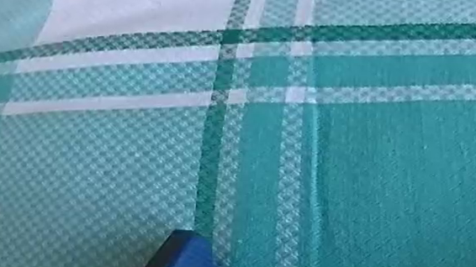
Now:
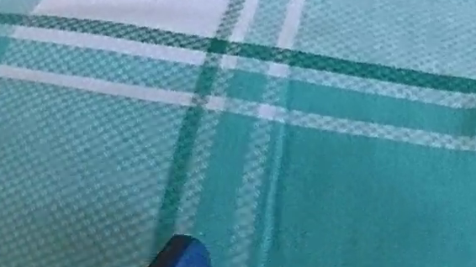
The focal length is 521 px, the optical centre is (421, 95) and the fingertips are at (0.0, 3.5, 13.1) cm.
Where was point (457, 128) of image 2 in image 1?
out of view
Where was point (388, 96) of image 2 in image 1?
[426, 55]
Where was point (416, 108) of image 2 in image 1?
[459, 62]
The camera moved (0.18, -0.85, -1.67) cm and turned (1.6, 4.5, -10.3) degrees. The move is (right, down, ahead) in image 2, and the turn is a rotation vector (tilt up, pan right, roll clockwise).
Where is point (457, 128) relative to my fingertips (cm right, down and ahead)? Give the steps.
In image 1: out of view, so can't triangulate
Depth ≈ 16.6 cm
Right of the camera = (x - centre x) * depth / focal length = (457 - 421) * 16.6 / 521 = 1.1 cm
Down from the camera = (y - centre y) * depth / focal length = (128 - 95) * 16.6 / 521 = 1.1 cm
Offset = (right, down, depth) - fingertips = (1.1, 1.1, 16.6) - (0.0, 3.5, 13.1) = (1.1, -2.4, 3.5) cm
Between the fingers? no
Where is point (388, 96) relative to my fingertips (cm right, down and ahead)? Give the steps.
In image 1: (426, 55)
Lens distortion: small
Without the rotation = (426, 55) rotated by (-1.6, -4.5, 10.3) degrees = (391, 67)
Shift in y = 67 - 96 = -29 px
Pixels from centre = 67 - 95 = -28 px
Depth = (focal length * move down - pixels from centre * move ahead) / shift = (521 * (-0.85) - (-28) * (-1.67)) / (-29) = (-442.85 - 46.76) / (-29) = -489.61 / (-29) = 16.9 cm
Right of the camera = (x - centre x) * depth / focal length = (388 - 421) * 16.9 / 521 = -1.1 cm
Down from the camera = (y - centre y) * depth / focal length = (96 - 95) * 16.9 / 521 = 0.0 cm
Offset = (right, down, depth) - fingertips = (-1.1, 0.0, 16.9) - (0.0, 3.5, 13.1) = (-1.1, -3.5, 3.8) cm
Between the fingers? no
